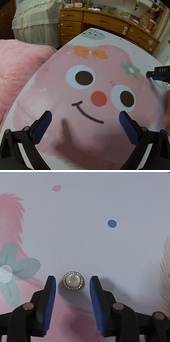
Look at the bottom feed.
What's the depth to the round pearl brooch at pixel (73, 280)?
[a] 14 cm [b] 20 cm [c] 28 cm [d] 9 cm
Answer:
a
Before I do anything, I need to know how wide the round pearl brooch at pixel (73, 280) is.
[a] 4 cm [b] 2 cm
Answer:
b
Work out how far the worktop at pixel (95, 189) is from the round pearl brooch at pixel (73, 280).
[a] 12 cm [b] 17 cm
Answer:
a
